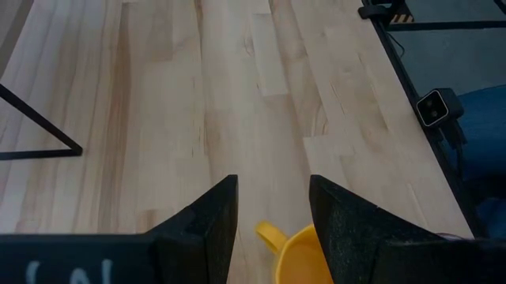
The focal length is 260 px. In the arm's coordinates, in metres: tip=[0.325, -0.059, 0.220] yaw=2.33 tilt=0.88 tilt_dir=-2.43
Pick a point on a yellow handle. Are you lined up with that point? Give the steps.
Yellow handle: at (274, 239)
Spot straight below the gripper: (254, 255)
Gap right in the picture ≈ 0.015 m
Gap up in the picture ≈ 0.005 m
Picture right, in the arm's axes = (cos(yaw), sin(yaw)) = (cos(2.33), sin(2.33)) = (-0.688, 0.725)
Picture up, in the arm's axes = (-sin(yaw), cos(yaw)) = (-0.725, -0.688)
Move = gap right × picture right + gap up × picture up = 0.015 × (-0.688, 0.725) + 0.005 × (-0.725, -0.688) = (-0.014, 0.007) m
Target = tip + move = (0.325, -0.059) + (-0.014, 0.007) = (0.311, -0.052) m
Length of the move = √((-0.014)² + 0.007²) = 0.016 m
Lined up (within 0.02 m)? 0.016 < 0.02, so yes
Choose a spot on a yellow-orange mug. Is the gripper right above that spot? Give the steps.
Yellow-orange mug: at (301, 268)
Spot straight below the gripper: (254, 255)
Gap right in the picture ≈ 0.055 m
Gap up in the picture ≈ -0.015 m
Picture right, in the arm's axes = (cos(yaw), sin(yaw)) = (cos(2.33), sin(2.33)) = (-0.688, 0.725)
Picture up, in the arm's axes = (-sin(yaw), cos(yaw)) = (-0.725, -0.688)
Move = gap right × picture right + gap up × picture up = 0.055 × (-0.688, 0.725) + (-0.015) × (-0.725, -0.688) = (-0.027, 0.050) m
Target = tip + move = (0.325, -0.059) + (-0.027, 0.050) = (0.298, -0.009) m
Length of the move = √((-0.027)² + 0.050²) = 0.057 m
Lined up (within 0.02 m)? 0.057 ≥ 0.02, so no
